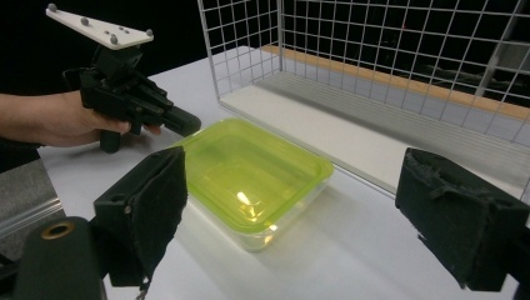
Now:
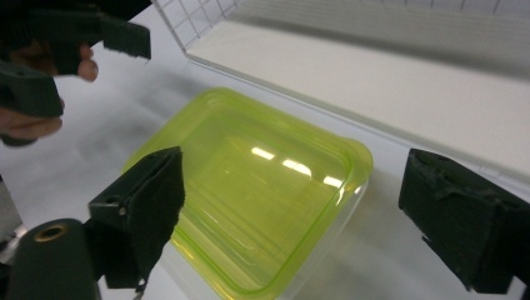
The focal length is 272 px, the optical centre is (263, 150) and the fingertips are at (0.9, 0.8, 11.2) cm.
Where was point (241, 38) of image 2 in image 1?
[264, 99]
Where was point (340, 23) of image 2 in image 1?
[338, 104]
